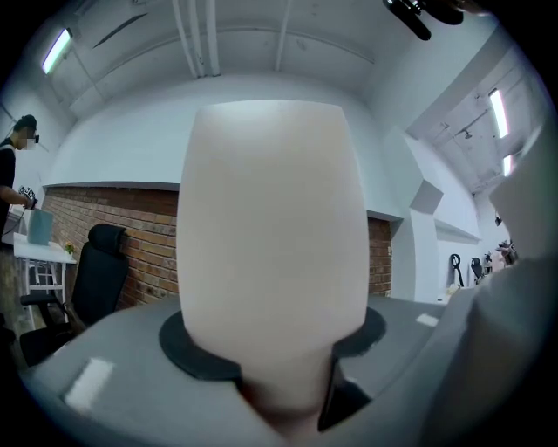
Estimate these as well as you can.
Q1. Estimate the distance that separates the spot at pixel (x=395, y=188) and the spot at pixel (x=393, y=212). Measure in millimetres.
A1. 228 millimetres

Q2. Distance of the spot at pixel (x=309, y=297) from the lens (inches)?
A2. 1.8 inches

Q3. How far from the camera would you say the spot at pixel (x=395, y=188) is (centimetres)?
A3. 77.7 centimetres

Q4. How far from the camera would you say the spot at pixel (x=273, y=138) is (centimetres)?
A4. 5.0 centimetres

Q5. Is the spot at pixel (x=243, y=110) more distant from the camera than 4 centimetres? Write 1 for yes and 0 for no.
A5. 1

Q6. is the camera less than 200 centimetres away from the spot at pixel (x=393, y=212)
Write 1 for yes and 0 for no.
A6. 1

